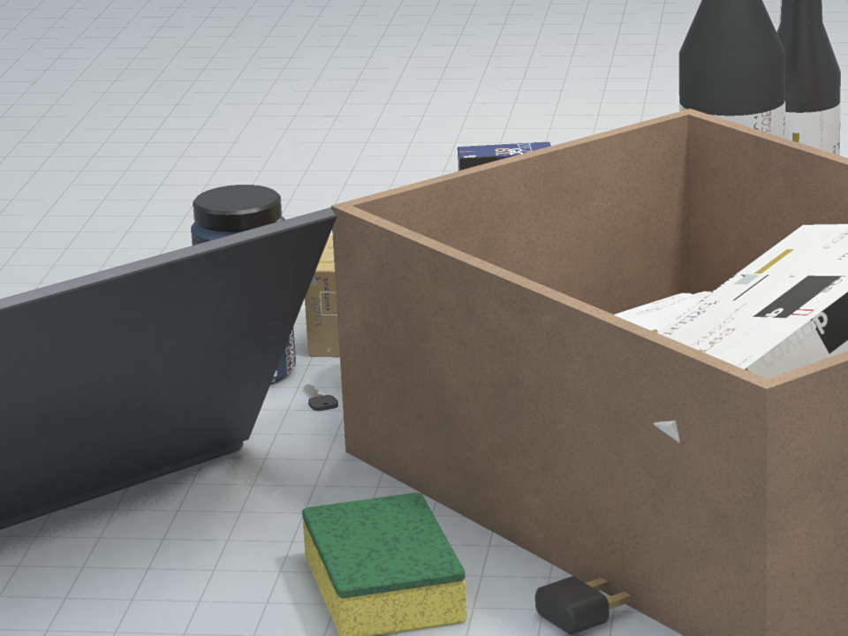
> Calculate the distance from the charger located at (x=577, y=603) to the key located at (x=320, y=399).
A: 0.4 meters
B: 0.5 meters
A
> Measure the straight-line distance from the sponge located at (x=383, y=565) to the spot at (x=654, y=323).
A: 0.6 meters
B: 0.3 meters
B
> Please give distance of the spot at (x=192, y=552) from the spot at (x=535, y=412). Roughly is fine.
0.2 meters.
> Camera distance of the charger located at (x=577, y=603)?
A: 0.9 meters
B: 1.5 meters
B
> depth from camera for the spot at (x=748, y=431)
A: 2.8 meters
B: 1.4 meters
B
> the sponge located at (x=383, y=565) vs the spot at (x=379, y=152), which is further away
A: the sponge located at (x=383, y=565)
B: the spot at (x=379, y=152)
B
